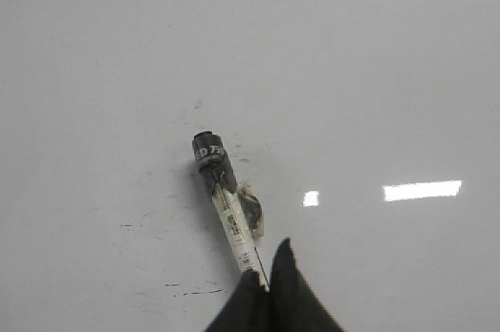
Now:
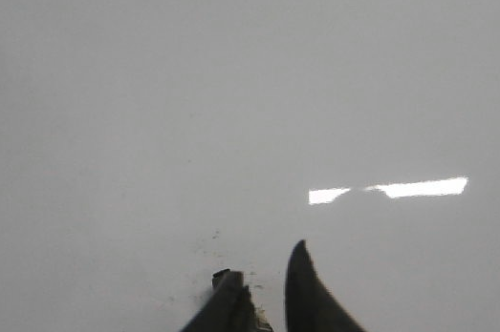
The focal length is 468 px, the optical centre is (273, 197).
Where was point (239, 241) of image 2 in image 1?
[223, 112]
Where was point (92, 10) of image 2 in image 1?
out of view
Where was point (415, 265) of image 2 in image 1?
[415, 137]
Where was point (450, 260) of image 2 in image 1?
[454, 132]
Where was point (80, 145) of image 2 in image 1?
[51, 8]
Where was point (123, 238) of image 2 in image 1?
[96, 107]
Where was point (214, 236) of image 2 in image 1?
[196, 106]
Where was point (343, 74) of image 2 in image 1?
out of view
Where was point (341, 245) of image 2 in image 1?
[335, 116]
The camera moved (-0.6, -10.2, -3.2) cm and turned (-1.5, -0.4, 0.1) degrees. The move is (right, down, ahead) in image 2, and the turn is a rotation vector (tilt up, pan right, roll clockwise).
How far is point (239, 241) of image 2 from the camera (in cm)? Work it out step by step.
Same point in image 1: (223, 112)
Lens distortion: small
Corrected for the turn = (223, 112) rotated by (1.5, 0.4, -0.1) degrees = (226, 99)
Shift in y = 99 - 241 = -142 px
Pixels from centre = 99 - 197 = -98 px
Depth = (focal length * move down - pixels from centre * move ahead) / shift = (468 * (-10.2) - (-98) * (-3.2)) / (-142) = (-4773.6 - 313.6) / (-142) = -5087.2 / (-142) = 35.8 cm
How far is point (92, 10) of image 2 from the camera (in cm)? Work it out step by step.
Same point in image 1: out of view, so can't triangulate
Estimated depth: about 37.0 cm
